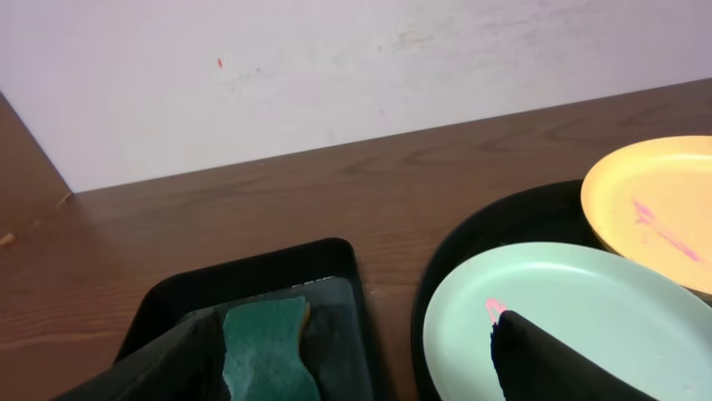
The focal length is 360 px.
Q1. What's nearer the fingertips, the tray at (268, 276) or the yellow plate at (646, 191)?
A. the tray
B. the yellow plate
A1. A

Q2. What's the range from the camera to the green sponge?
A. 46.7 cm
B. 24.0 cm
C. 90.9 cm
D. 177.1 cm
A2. B

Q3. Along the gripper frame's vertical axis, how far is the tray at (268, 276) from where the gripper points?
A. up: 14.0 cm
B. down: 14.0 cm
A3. B

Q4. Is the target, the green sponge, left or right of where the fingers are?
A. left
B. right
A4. A

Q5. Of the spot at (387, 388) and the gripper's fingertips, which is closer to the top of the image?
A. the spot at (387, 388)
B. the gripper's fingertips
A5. B

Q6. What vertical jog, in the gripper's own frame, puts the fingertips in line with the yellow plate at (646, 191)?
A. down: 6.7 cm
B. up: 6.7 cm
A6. A

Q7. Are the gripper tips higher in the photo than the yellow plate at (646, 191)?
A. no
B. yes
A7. A

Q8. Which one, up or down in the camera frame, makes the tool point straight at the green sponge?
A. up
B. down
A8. B

